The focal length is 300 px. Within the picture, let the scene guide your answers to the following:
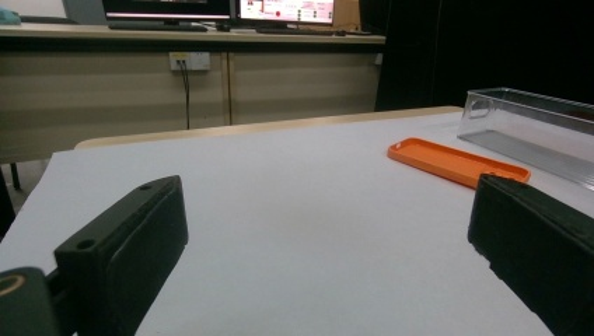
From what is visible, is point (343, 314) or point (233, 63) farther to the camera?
point (233, 63)

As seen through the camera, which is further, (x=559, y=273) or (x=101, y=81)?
(x=101, y=81)

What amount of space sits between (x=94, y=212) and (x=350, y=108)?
5.836 feet

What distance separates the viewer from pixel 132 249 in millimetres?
64

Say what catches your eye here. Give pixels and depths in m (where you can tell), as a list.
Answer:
- tray (533,126): 0.380 m
- case (454,164)

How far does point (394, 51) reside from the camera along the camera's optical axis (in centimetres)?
139.9

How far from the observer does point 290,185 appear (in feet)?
1.035

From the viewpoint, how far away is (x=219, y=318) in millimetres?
175

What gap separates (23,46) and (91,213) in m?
1.232

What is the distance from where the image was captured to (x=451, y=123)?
1.802ft

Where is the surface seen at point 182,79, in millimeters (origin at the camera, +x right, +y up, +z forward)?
(-509, 398, 1359)

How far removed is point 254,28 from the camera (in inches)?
66.94

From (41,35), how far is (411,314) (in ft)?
4.741

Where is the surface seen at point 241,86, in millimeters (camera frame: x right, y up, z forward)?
(-274, 409, 1522)

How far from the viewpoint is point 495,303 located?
7.68 inches

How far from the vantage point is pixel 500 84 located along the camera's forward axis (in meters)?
1.129

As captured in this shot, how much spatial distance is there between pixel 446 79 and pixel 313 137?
3.901 ft

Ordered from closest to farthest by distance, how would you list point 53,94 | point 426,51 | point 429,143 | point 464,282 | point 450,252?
1. point 464,282
2. point 450,252
3. point 429,143
4. point 53,94
5. point 426,51
